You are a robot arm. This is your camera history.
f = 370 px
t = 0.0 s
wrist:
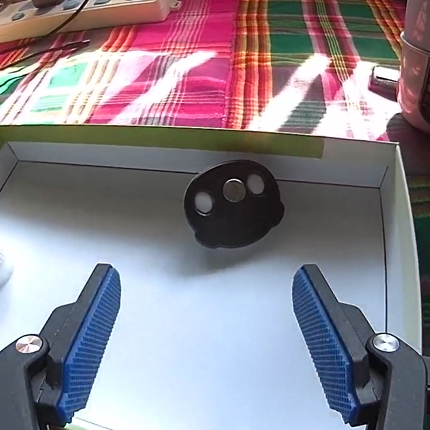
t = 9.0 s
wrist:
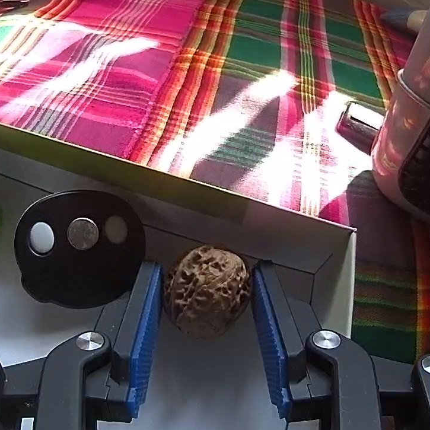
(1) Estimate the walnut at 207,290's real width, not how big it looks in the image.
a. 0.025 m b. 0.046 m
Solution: a.
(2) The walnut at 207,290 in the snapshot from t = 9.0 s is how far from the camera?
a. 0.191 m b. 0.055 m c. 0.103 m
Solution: c.
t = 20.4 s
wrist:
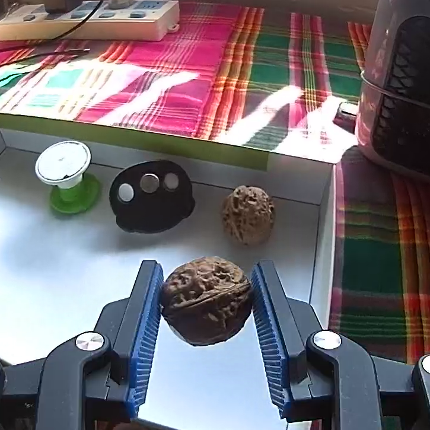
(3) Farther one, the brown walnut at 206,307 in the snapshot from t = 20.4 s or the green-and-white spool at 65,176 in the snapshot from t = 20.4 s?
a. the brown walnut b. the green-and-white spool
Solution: b.
